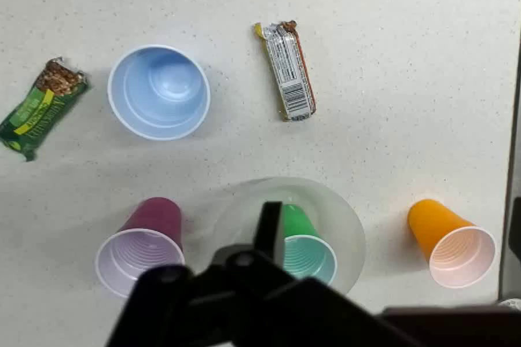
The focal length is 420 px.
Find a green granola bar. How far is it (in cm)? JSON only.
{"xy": [36, 114], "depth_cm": 48.3}
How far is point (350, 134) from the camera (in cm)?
57.6
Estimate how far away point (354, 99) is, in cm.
55.8
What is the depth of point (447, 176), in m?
0.627
